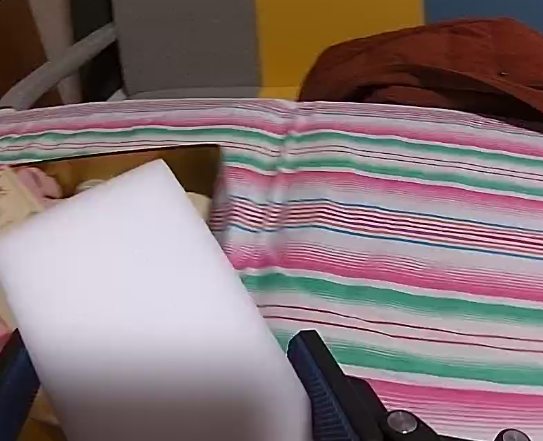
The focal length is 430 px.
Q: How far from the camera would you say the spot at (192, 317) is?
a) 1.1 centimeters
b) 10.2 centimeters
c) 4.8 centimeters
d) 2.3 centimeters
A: b
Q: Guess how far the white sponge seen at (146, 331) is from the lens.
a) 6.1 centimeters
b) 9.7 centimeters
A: b
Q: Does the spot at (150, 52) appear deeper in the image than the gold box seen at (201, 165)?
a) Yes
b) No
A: a
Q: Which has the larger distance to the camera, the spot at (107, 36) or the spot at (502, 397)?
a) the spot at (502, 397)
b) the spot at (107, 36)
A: b
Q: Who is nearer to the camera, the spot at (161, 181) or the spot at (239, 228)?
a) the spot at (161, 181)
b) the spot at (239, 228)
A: a
